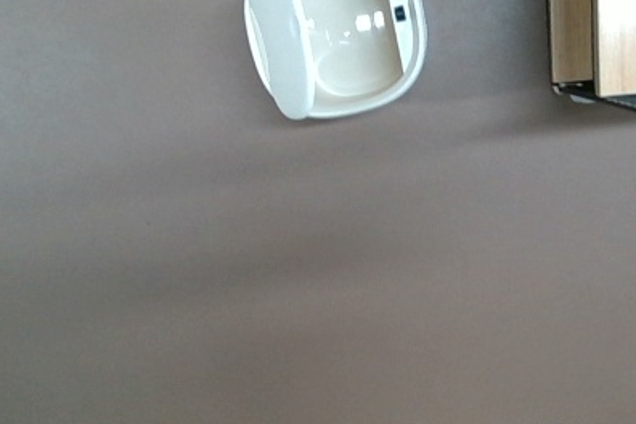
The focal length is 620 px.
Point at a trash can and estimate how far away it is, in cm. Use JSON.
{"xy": [334, 28], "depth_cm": 54.4}
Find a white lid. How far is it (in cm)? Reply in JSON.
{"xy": [277, 31], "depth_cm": 44.1}
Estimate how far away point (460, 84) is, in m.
0.601
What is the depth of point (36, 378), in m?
0.690
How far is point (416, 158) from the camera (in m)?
0.620
